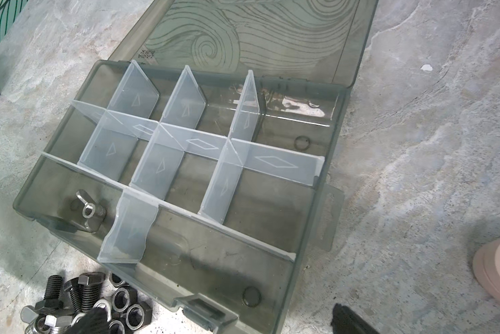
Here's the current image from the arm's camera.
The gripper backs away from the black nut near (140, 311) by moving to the right.
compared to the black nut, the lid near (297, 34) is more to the right in this shot.
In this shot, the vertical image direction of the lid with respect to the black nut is up.
